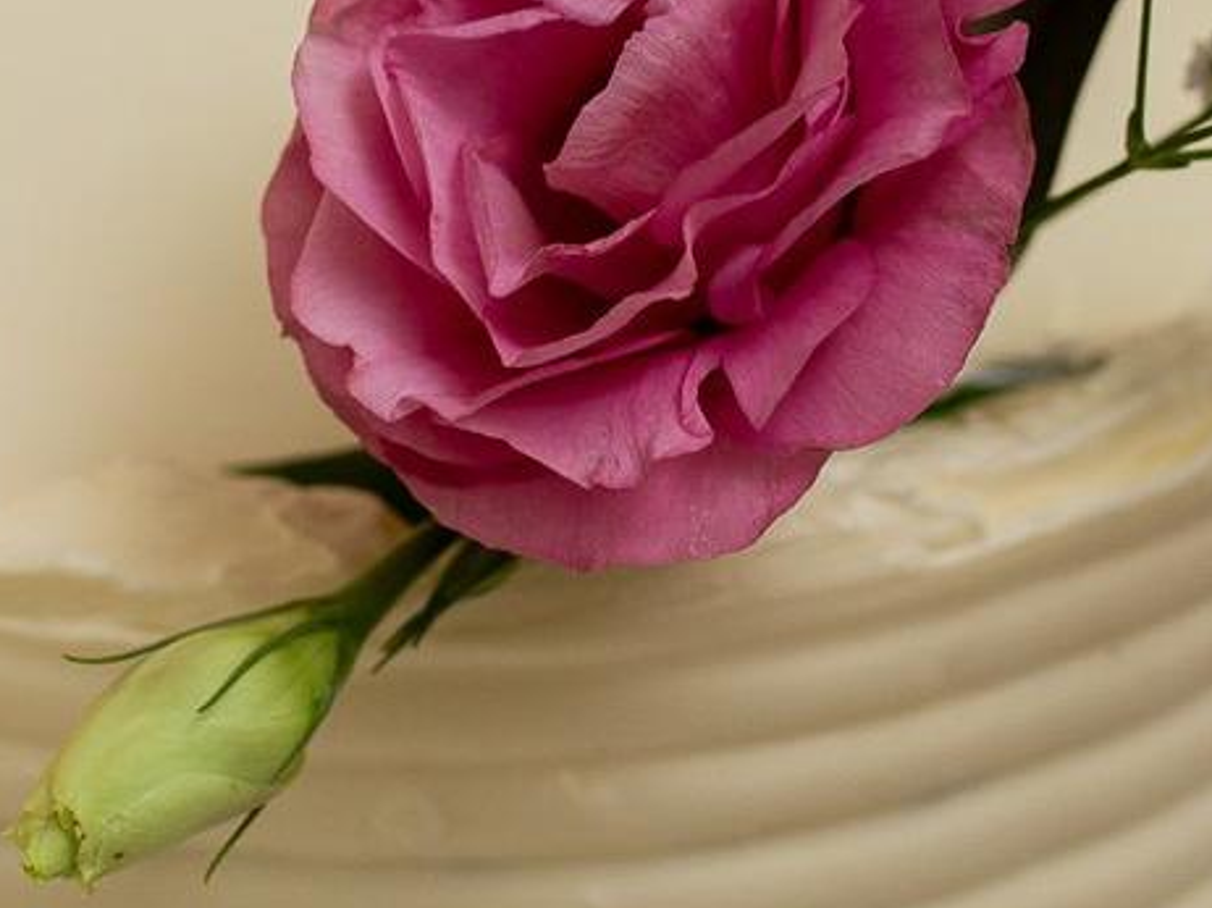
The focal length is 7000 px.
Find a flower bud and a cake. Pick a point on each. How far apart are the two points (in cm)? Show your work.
Flower bud: at (190, 741), depth ≈ 49.4 cm
Cake: at (546, 896), depth ≈ 53.1 cm
Gap in the image plane ≈ 3.0 cm
Depth gap = 53.1 − 49.4 = 3.7 cm
Distance = √(gap in the image plane² + depth gap²) = √(3.0² + 3.7²) = 4.8 cm
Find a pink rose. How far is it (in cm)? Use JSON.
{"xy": [651, 150], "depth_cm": 47.8}
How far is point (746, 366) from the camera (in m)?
0.480
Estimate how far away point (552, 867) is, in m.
0.530
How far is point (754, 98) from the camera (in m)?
0.478
